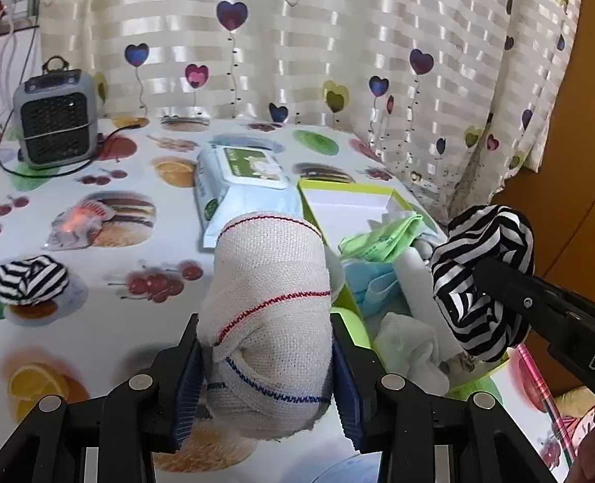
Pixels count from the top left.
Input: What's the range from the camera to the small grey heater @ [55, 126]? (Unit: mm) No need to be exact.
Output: 295 millimetres.
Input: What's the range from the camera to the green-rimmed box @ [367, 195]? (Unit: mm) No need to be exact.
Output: 426 millimetres.
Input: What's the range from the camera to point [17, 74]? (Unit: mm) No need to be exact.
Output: 379 millimetres.
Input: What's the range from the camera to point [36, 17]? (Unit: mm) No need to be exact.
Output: 334 millimetres.
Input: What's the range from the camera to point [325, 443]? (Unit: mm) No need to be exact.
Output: 190 millimetres.
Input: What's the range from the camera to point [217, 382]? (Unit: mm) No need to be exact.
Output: 90 millimetres.
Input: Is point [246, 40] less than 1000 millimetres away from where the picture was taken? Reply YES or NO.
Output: YES.
